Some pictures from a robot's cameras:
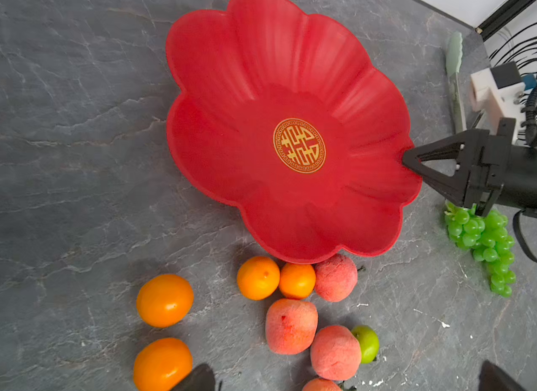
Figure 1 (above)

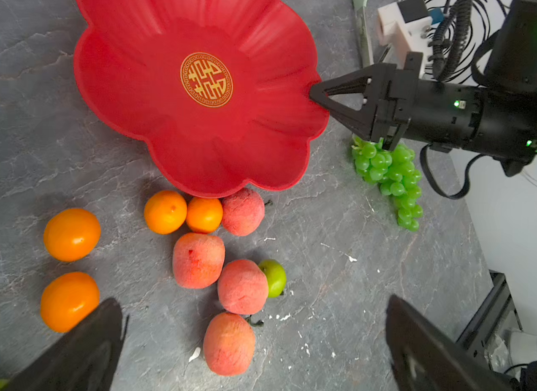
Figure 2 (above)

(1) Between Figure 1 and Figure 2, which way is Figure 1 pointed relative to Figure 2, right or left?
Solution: Left
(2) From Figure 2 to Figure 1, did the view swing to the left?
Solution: Yes
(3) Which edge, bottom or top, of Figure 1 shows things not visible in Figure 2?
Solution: Top
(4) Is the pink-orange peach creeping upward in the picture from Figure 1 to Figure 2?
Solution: Yes
